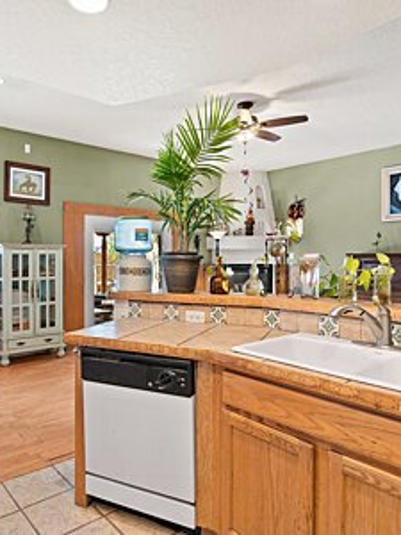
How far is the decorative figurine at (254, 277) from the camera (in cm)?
228.4
